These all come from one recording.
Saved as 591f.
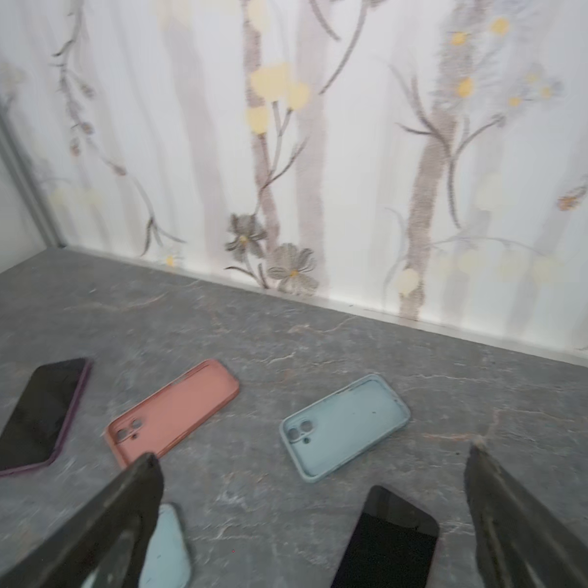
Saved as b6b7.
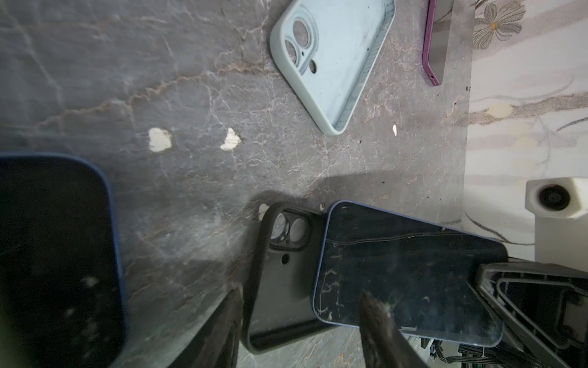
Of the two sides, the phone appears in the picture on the right.
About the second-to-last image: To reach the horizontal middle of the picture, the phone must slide right.
